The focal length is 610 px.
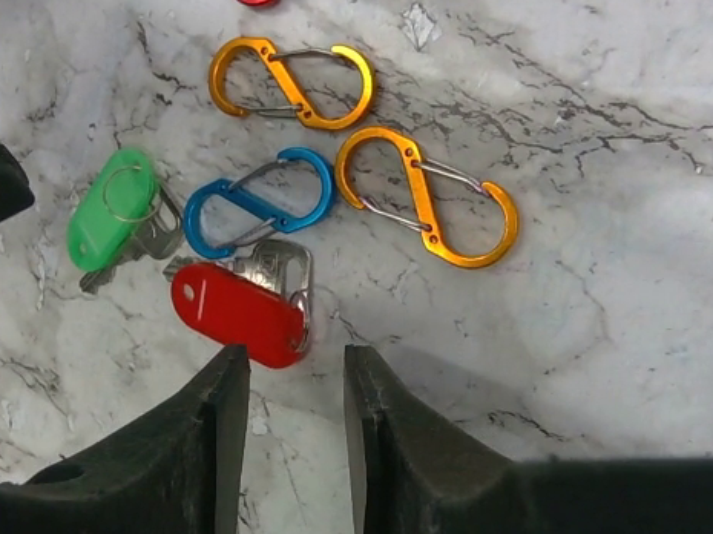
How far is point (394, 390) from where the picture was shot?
109mm

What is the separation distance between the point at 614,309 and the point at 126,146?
0.502ft

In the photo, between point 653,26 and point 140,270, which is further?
point 140,270

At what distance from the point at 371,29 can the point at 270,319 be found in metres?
0.084

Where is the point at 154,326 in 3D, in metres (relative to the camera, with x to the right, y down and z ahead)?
(-0.067, 0.020, 0.197)

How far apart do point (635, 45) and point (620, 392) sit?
0.080m

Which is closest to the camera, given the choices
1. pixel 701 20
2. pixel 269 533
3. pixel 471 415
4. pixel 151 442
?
pixel 151 442

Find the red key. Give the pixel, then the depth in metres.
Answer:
(236, 313), 0.179 metres

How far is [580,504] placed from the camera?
33mm

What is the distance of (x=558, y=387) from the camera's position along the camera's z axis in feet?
0.496

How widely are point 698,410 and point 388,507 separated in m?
0.103

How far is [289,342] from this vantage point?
0.174 meters

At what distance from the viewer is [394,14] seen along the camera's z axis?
158mm

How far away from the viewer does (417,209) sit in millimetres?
160

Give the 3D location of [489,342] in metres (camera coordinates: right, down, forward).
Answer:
(0.034, 0.020, 0.156)

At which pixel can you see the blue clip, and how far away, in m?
(261,204), 0.170 m

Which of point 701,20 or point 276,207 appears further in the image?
point 276,207

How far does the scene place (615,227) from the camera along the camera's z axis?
0.143 m

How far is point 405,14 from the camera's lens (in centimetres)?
15.7
